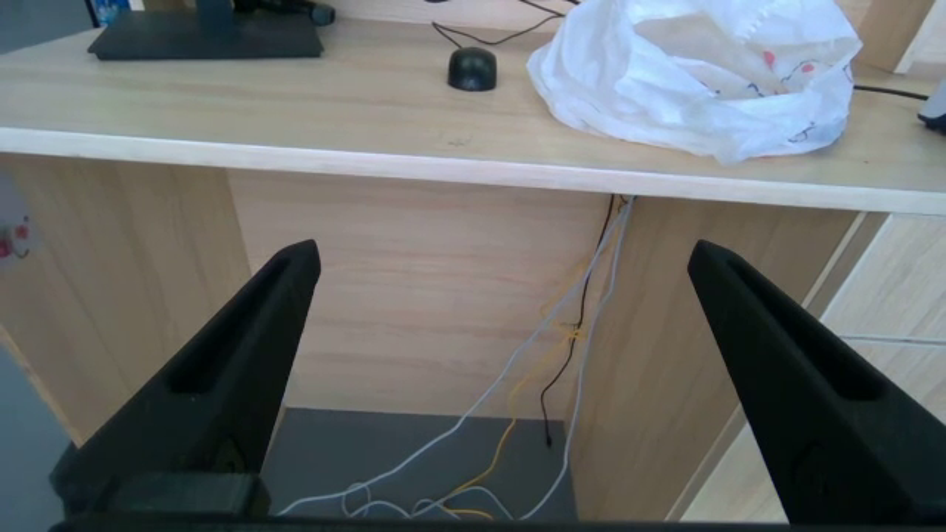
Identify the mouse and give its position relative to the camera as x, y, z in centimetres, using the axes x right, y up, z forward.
(0.0, 20.2, 49.0)

